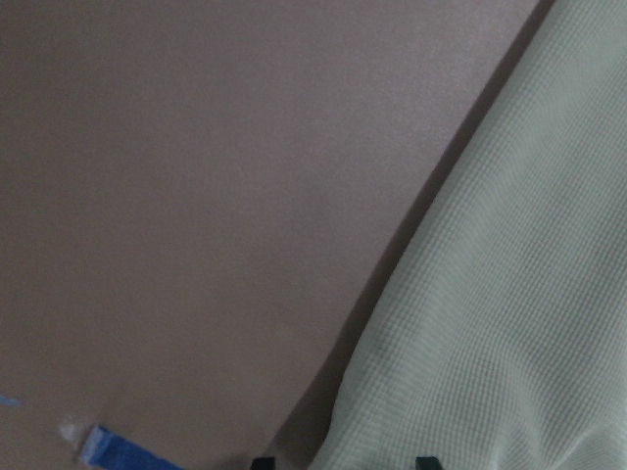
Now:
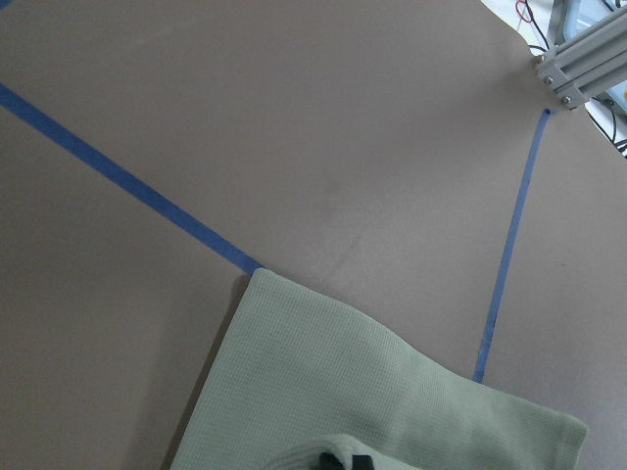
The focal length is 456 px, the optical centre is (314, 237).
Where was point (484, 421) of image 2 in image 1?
out of view
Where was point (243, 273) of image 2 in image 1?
out of view
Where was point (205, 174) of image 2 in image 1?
out of view
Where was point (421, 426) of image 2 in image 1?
out of view
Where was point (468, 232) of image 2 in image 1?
out of view
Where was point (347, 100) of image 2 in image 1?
out of view
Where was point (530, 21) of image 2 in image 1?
out of view
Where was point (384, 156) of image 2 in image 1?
out of view
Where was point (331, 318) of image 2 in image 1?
out of view
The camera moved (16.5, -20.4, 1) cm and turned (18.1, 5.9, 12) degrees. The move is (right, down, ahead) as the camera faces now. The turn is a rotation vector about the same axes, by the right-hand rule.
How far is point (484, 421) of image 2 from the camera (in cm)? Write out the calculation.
In image 1: out of view, so can't triangulate
Depth by eye ≈ 34.1 cm
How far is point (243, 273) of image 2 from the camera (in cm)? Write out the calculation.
In image 1: out of view, so can't triangulate
Depth by eye ≈ 27.9 cm
